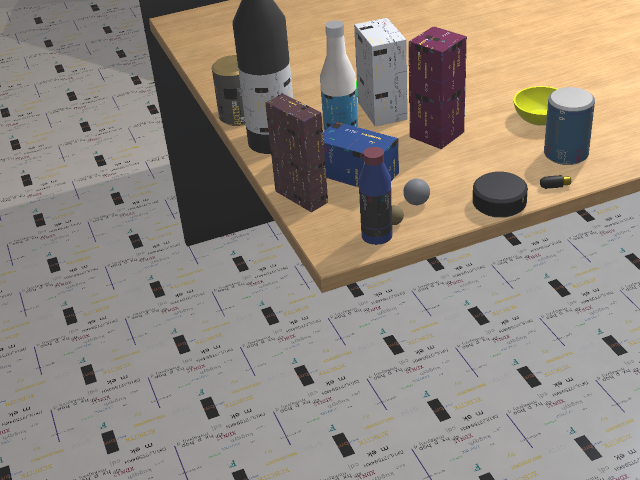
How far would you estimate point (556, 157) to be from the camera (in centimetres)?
164.7

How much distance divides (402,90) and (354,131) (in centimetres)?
16.8

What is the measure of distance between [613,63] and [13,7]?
2.72m

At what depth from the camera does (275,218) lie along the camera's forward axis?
1622 millimetres

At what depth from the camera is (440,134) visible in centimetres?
169.7

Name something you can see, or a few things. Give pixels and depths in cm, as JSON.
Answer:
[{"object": "plug", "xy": [555, 181], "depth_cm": 159.0}, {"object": "box", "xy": [350, 150], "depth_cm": 160.3}]

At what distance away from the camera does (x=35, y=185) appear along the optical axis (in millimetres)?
2885

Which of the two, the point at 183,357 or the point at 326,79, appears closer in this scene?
the point at 326,79

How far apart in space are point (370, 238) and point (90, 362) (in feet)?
3.35

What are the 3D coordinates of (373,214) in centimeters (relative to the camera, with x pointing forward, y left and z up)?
(148.3, -8.0, 3.8)

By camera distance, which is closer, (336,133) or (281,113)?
(281,113)

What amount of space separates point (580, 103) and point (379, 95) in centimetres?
35.3

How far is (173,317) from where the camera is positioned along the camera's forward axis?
2.39m

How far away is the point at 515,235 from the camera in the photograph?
8.368 feet

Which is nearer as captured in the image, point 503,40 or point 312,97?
point 312,97

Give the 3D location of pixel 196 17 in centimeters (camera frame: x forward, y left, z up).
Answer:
(220.5, 27.4, 49.4)

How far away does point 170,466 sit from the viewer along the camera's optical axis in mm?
2026

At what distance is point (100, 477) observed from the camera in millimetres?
2016
